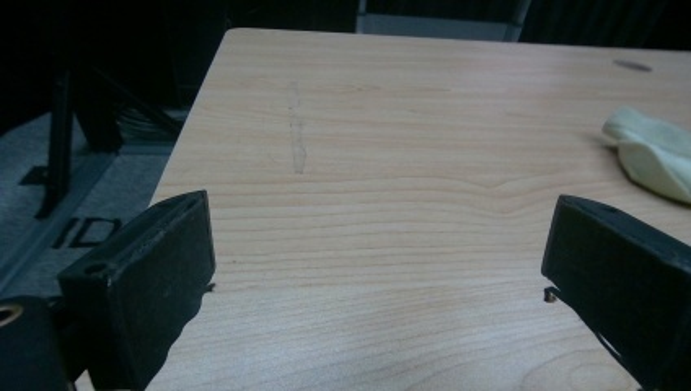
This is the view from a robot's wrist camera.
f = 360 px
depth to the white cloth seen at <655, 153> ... 23.8 cm
